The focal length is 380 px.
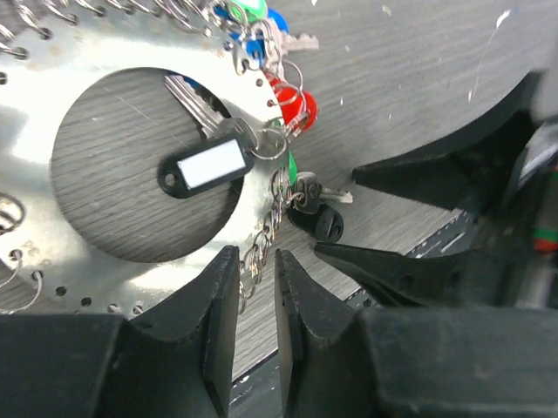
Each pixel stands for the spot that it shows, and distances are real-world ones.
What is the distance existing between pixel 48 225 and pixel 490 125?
0.190 meters

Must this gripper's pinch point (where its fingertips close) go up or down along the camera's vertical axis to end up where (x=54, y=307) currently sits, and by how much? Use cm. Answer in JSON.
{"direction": "down", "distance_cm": 2.2}

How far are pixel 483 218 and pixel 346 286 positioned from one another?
9.6 centimetres

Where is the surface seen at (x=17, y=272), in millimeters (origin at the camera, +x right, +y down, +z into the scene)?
(-101, 24, 139)

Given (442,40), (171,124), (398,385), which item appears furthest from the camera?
(442,40)

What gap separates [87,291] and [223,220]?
7.2cm

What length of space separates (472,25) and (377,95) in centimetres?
14.0

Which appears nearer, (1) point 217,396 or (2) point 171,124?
(1) point 217,396

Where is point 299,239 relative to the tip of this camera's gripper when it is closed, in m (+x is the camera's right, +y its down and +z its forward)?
(0.022, 0.000, 0.080)

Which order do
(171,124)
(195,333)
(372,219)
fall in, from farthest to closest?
1. (372,219)
2. (171,124)
3. (195,333)

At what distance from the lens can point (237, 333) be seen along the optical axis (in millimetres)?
209

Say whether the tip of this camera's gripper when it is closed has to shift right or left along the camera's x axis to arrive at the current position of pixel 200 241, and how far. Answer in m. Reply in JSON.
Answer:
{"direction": "left", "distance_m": 0.031}

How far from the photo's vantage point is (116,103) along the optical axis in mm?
159

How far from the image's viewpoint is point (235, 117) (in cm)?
18.1

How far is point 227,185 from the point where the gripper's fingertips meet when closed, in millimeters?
60

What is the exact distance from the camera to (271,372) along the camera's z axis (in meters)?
0.226

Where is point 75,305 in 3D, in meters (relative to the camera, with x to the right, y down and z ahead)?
(-0.087, 0.041, 0.156)

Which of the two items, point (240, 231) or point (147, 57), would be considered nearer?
point (147, 57)

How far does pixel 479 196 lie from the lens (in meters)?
0.208

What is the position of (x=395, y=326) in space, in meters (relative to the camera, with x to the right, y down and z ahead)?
(0.010, 0.011, 0.034)

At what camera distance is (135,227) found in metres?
0.169

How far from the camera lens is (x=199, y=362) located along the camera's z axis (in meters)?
0.060

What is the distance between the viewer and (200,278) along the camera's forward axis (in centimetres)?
10.7

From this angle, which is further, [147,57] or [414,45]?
[414,45]

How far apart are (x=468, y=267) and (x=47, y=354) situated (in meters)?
0.132

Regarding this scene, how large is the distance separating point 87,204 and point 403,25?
0.241 metres

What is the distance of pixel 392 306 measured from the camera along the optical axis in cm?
21.1
